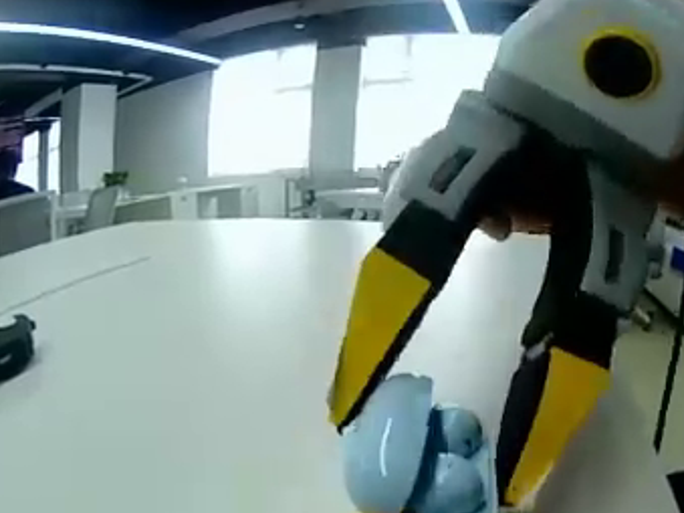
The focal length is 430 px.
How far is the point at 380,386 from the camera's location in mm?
104

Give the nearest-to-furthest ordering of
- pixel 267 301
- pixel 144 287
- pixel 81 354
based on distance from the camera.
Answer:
pixel 81 354, pixel 267 301, pixel 144 287

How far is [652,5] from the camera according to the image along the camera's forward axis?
93mm

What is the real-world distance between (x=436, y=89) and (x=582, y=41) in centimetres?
500.6

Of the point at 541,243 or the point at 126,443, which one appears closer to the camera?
the point at 126,443

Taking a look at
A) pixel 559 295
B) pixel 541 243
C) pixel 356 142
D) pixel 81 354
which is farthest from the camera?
pixel 356 142

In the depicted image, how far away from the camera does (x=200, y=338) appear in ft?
0.923

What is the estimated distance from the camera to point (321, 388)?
8.22 inches

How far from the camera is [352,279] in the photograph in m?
0.423

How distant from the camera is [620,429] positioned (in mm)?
150

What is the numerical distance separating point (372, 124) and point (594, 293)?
16.752ft

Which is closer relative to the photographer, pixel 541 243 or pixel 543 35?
pixel 543 35

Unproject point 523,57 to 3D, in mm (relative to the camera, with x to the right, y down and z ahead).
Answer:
(55, -68, 120)

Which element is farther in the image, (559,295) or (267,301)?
(267,301)

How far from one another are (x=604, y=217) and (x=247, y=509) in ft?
0.527

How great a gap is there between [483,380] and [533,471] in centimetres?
12.3

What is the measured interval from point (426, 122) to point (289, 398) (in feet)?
16.104

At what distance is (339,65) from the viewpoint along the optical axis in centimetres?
498.6

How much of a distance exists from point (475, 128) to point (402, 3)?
15.351 ft

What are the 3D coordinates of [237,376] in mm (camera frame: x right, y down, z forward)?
(-60, 63, 225)

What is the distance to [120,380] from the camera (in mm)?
219

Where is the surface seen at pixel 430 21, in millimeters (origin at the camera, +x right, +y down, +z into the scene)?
(855, -2780, 4364)

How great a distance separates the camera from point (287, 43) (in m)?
5.092
